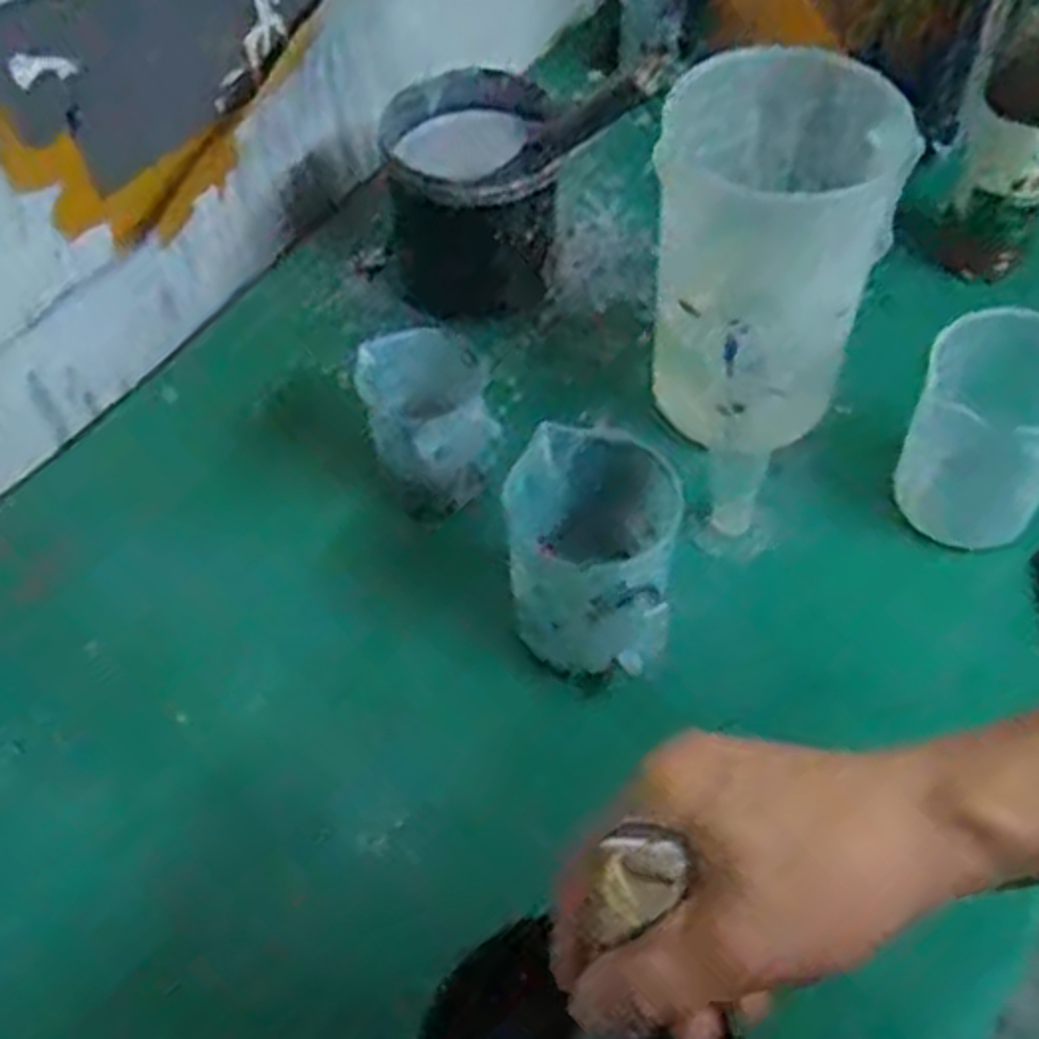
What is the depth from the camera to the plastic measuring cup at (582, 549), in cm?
65.3
